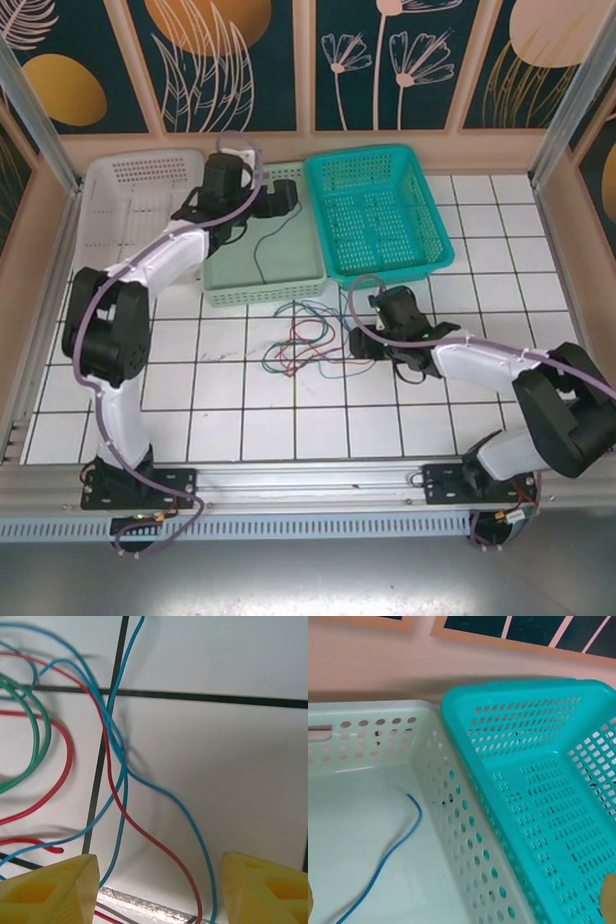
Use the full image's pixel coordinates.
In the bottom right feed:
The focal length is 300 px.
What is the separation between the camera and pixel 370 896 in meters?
0.240

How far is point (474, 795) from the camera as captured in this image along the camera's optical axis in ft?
0.761

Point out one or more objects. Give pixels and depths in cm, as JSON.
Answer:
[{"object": "pale green basket", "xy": [326, 741], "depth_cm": 24.8}, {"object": "teal basket", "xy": [603, 711], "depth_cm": 38.5}]

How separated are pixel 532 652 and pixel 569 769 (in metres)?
0.167

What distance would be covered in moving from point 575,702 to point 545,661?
0.065m

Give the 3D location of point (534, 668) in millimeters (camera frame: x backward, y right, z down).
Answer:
(-387, 94, -130)

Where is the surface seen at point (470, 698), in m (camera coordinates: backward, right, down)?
(-0.266, 0.008, -0.063)

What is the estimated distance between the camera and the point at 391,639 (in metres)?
0.288

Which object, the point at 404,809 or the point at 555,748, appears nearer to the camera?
the point at 404,809

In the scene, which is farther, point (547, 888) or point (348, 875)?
point (348, 875)

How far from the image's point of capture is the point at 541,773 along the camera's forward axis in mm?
398

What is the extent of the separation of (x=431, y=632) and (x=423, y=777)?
0.477 ft

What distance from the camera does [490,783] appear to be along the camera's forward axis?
220 millimetres

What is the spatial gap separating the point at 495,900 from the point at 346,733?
18.4 centimetres

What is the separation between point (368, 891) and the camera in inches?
9.50

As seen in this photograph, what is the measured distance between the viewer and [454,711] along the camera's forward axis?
248 millimetres

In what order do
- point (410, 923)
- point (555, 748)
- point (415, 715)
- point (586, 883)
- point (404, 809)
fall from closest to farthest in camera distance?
point (410, 923), point (415, 715), point (404, 809), point (586, 883), point (555, 748)

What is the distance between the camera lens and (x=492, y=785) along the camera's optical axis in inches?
8.61
